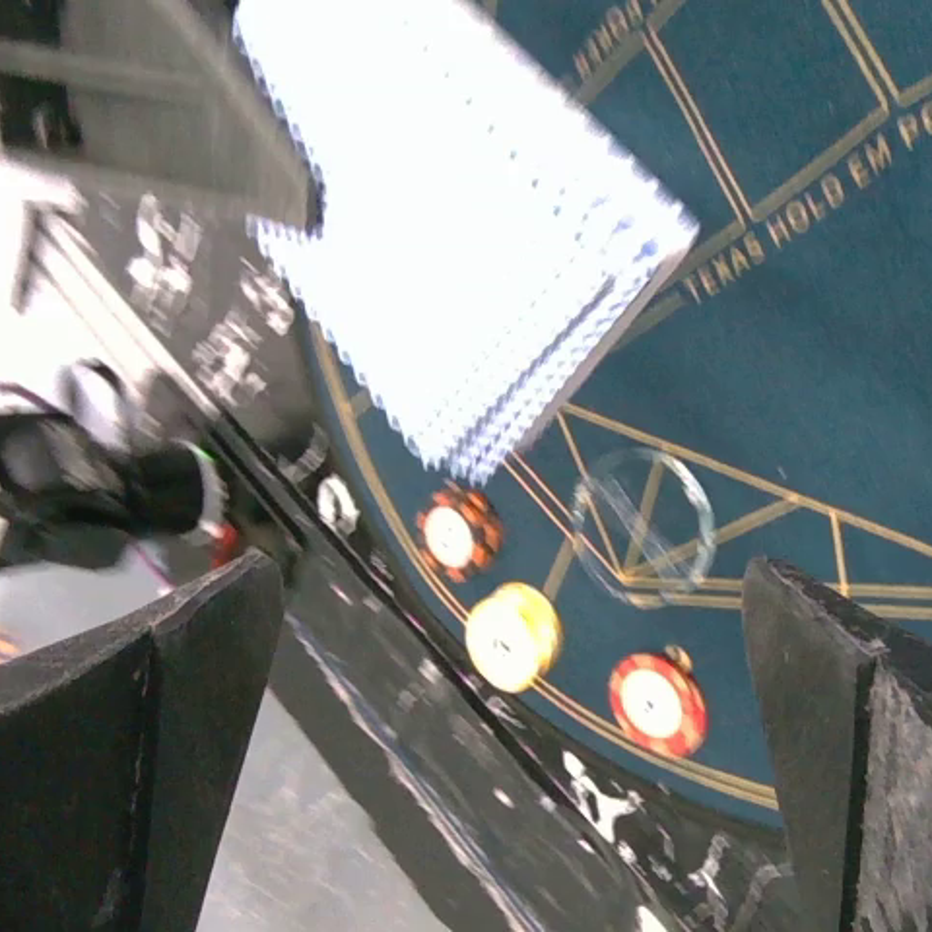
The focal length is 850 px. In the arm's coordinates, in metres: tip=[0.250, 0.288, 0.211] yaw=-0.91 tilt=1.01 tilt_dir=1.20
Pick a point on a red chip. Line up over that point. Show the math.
Red chip: at (661, 713)
Going straight down, the gripper lands at: (860, 497)
Error right in the picture ≈ -0.080 m
Error up in the picture ≈ -0.093 m
Picture right, in the arm's axes = (cos(yaw), sin(yaw)) = (cos(-0.91), sin(-0.91)) = (0.614, -0.790)
Picture up, in the arm's axes = (-sin(yaw), cos(yaw)) = (0.790, 0.614)
Move = error right × picture right + error up × picture up = -0.080 × (0.614, -0.790) + (-0.093) × (0.790, 0.614) = (-0.123, 0.006) m
Target = tip + move = (0.250, 0.288) + (-0.123, 0.006) = (0.127, 0.294) m
Distance to move = √((-0.123)² + 0.006²) = 0.123 m
Lined up before moving (within 0.02 m)? 0.123 ≥ 0.02, so no
